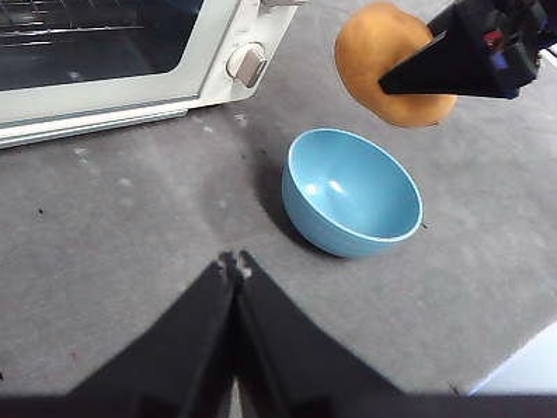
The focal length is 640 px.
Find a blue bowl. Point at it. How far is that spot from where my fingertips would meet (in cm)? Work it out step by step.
Where the fingertips would meet: pixel (238, 296), depth ≈ 12.3 cm
Blue bowl: pixel (352, 199), depth ≈ 55.7 cm
Forward = object depth - fingertip depth = 55.7 - 12.3 = 43.4 cm
Right of the fingertips ≈ 10.3 cm
Down from the fingertips ≈ 2.0 cm
Distance = sqrt(forward^2 + right^2 + down^2) = sqrt(43.4^2 + 10.3^2 + 2.0^2) = 44.7 cm
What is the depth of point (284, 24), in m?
0.524
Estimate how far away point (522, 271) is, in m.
0.601
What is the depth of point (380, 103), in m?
0.465
